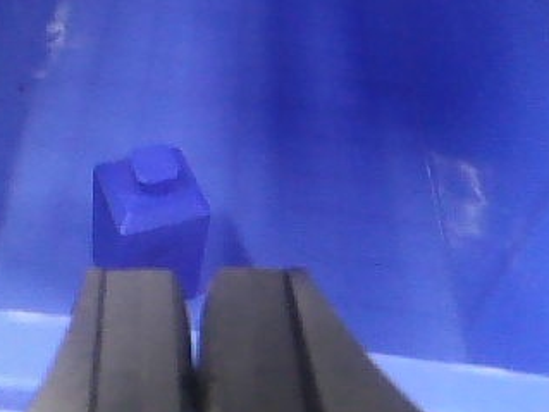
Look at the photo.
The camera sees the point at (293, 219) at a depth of 19 inches.
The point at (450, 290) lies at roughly 18 inches from the camera.
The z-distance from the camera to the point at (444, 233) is 19 inches.
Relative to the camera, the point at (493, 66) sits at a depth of 18 inches.
